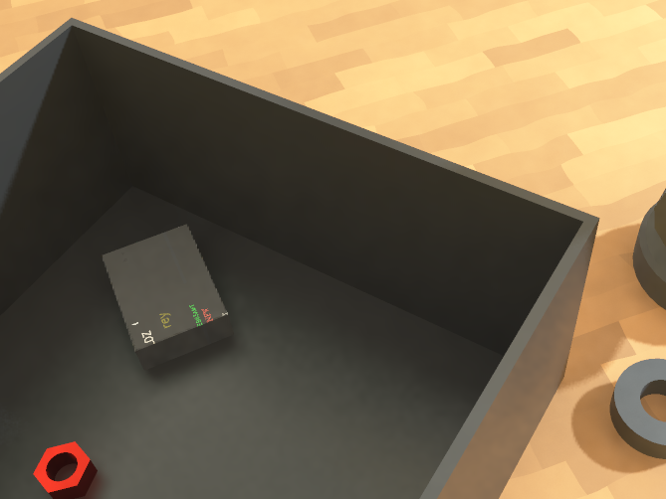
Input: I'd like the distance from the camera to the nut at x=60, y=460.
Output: ~60.0 centimetres
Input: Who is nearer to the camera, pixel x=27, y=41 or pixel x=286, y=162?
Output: pixel x=286, y=162
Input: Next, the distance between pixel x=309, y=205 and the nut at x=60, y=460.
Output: ~24.1 centimetres
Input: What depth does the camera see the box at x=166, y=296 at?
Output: ~65.5 centimetres
